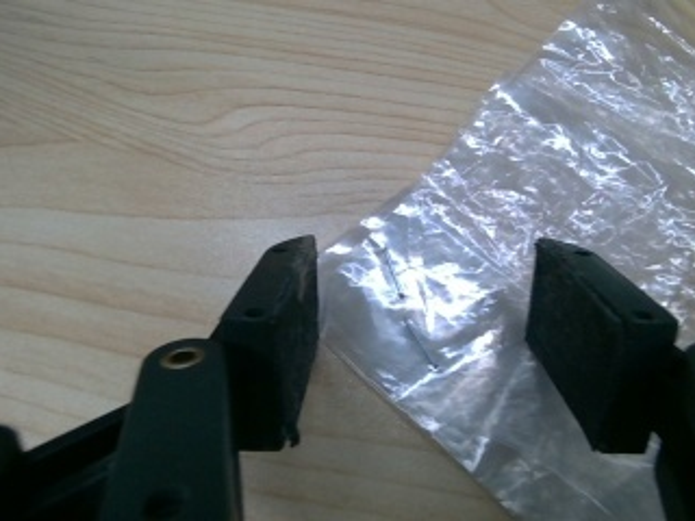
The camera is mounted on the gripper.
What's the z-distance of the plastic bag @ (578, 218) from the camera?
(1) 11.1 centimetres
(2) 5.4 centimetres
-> 1
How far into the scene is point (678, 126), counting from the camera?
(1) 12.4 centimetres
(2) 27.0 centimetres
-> 1
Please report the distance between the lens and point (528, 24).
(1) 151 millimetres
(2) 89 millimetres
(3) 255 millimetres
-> 1
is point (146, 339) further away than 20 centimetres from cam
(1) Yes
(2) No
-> 2
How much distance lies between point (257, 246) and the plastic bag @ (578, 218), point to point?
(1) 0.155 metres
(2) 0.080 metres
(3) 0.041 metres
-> 2
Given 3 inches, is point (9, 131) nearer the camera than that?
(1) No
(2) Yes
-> 1
